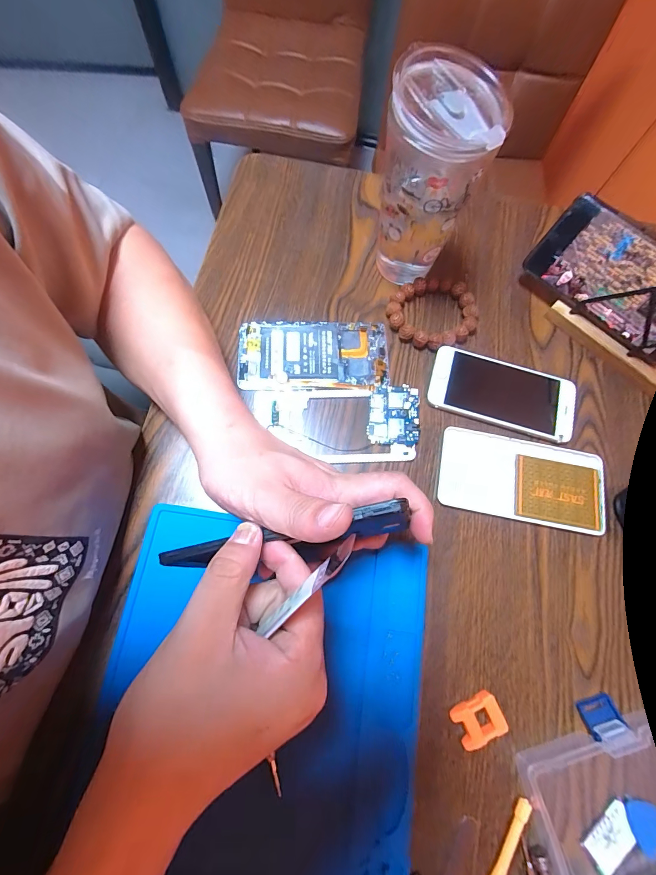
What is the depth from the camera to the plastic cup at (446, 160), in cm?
32.0
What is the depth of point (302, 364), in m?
0.35
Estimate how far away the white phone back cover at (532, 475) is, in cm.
32.5
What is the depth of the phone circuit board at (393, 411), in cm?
33.4
